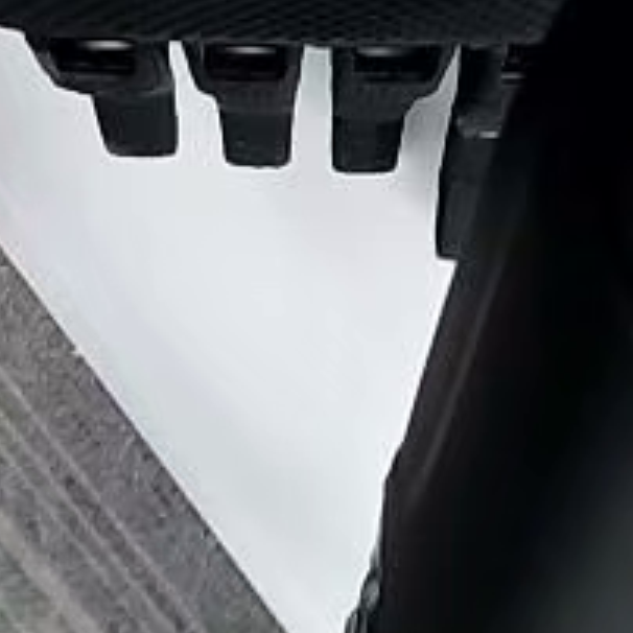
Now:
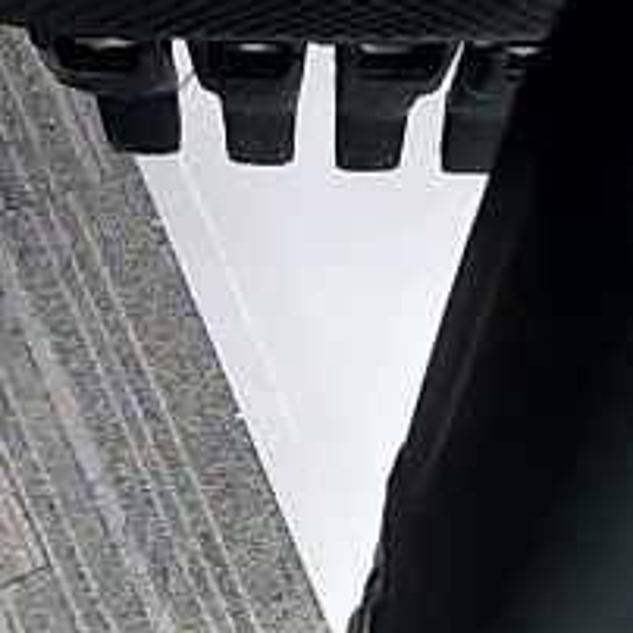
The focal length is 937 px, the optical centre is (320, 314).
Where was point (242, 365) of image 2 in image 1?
[59, 298]
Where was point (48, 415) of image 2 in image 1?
out of view
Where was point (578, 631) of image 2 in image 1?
on the gripper
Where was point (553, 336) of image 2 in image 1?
on the gripper
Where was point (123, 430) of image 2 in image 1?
out of view
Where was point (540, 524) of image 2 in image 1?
on the gripper
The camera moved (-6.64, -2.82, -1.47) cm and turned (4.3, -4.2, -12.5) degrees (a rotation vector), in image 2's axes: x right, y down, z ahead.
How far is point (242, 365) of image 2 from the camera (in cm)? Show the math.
Match in image 1: (59, 298)
Lens distortion: small
Corrected for the turn = (59, 298) rotated by (-4.3, 4.2, 12.5) degrees = (133, 320)
Shift in x = 133 - 242 = -109 px
Pixels from centre = 133 - 320 = -187 px
Depth = (focal length * move right - pixels from centre * move ahead) / shift = (937 * (-6.64) - (-187) * (-1.47)) / (-109) = (-6221.68 - 274.89) / (-109) = -6496.57 / (-109) = 59.6 cm
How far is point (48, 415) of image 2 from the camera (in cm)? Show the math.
Match in image 1: out of view, so can't triangulate
Estimated depth: about 59.3 cm
